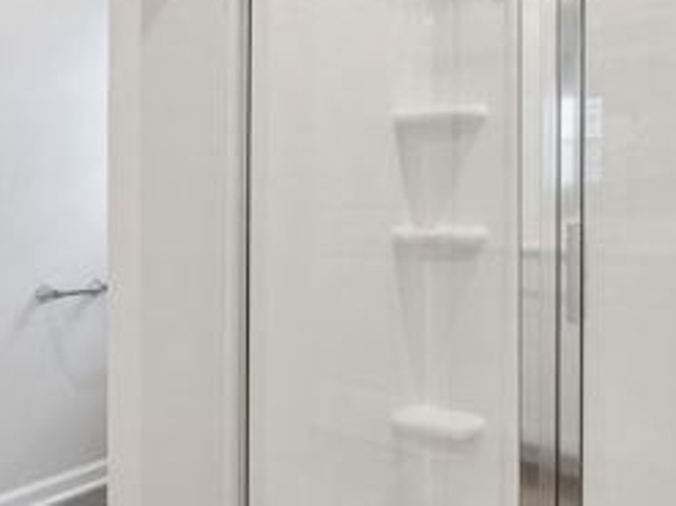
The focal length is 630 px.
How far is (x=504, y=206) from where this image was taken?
1.97m

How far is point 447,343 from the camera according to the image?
7.02ft

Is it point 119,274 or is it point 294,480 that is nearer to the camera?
point 119,274

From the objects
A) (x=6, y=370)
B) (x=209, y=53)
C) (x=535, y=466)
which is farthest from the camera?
(x=6, y=370)

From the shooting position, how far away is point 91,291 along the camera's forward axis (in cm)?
243

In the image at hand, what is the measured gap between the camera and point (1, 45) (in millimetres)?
2070

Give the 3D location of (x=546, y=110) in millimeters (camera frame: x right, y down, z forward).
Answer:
(365, -262, 1149)

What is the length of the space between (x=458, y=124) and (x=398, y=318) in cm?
65

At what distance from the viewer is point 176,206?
140cm

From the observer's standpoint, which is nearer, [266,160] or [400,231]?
[266,160]

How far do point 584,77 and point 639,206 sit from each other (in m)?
0.72

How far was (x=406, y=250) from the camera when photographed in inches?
80.8

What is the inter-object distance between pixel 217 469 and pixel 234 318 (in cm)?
37

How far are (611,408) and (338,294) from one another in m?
0.84

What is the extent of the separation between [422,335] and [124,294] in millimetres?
1076

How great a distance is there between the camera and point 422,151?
206cm

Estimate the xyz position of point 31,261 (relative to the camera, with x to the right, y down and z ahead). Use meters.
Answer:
(-1.13, 0.02, 2.24)

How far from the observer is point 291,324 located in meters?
1.68

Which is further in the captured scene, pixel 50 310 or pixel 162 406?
pixel 50 310

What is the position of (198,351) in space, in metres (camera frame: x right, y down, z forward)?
(-0.34, 0.22, 1.48)

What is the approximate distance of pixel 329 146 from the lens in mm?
1758

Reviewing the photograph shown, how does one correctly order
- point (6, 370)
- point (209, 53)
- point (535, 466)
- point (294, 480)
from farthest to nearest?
point (6, 370) → point (294, 480) → point (209, 53) → point (535, 466)

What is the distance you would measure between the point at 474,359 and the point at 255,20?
125 centimetres
